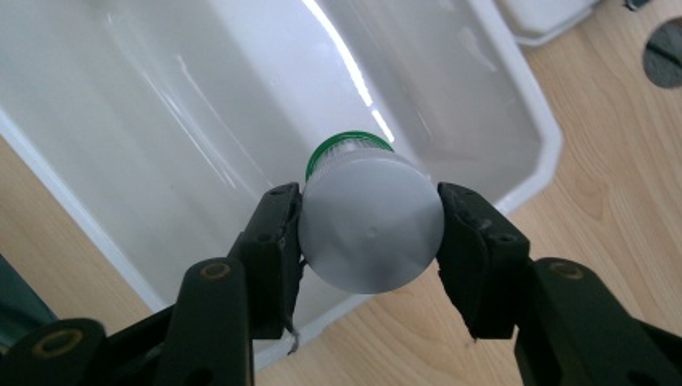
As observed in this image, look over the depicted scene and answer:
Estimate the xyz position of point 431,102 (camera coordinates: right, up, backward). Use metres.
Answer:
(0.064, 0.063, -0.243)

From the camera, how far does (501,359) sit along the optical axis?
0.970ft

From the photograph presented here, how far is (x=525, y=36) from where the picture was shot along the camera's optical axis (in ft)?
0.798

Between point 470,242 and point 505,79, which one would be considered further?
point 505,79

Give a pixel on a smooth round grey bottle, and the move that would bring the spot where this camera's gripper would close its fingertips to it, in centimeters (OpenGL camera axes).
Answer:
[370, 234], offset (-0.1, -0.4, 2.4)

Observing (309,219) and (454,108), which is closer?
(309,219)

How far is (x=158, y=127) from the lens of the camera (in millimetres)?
255

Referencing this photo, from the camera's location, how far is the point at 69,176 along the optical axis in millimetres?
146

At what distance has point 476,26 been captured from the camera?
14.3 cm

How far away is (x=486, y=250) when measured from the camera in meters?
0.071

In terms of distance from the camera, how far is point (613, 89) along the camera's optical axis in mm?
255

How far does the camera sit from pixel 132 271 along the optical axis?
0.467ft

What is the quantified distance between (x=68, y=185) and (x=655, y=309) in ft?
1.347

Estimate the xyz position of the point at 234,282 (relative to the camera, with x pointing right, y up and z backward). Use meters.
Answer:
(-0.020, -0.017, -0.065)

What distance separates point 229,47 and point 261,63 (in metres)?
0.025

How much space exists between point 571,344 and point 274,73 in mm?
242

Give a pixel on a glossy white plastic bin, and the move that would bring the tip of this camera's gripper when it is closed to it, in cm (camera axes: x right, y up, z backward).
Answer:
[161, 121], offset (-13.9, 5.9, -14.2)

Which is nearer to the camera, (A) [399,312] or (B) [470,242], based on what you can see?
(B) [470,242]
